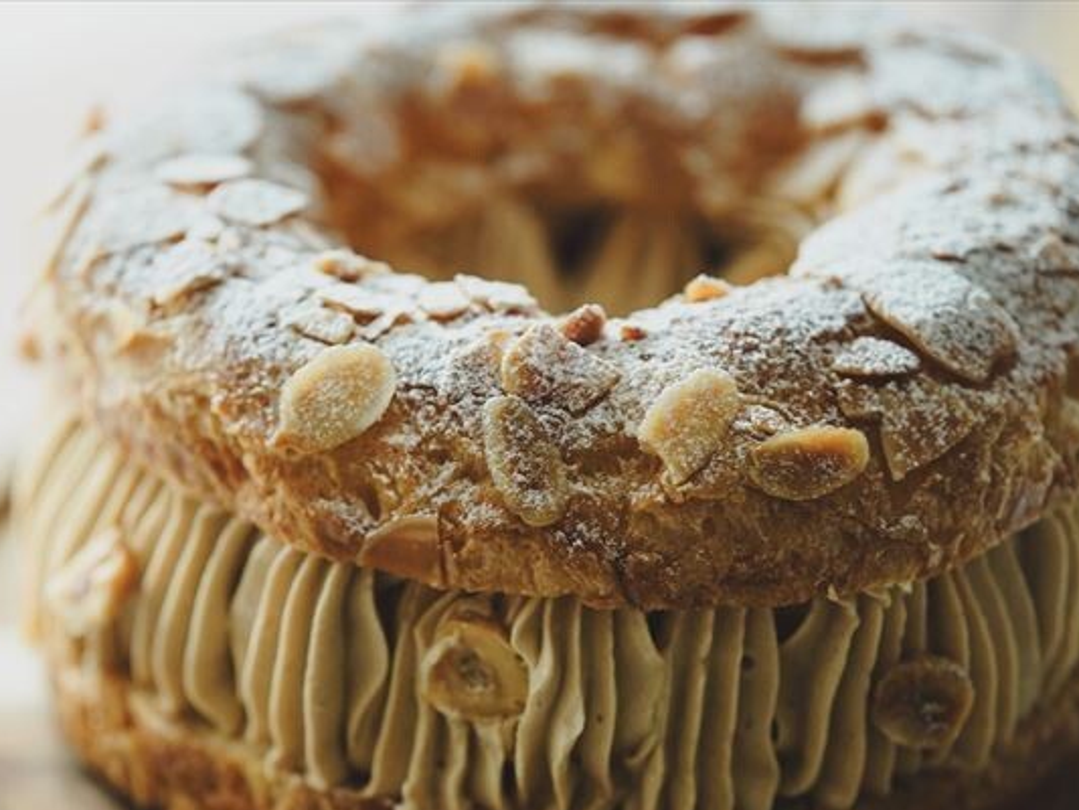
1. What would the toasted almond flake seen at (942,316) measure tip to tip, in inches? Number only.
1
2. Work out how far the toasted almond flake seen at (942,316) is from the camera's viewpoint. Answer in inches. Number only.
18
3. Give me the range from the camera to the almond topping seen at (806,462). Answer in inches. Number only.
17
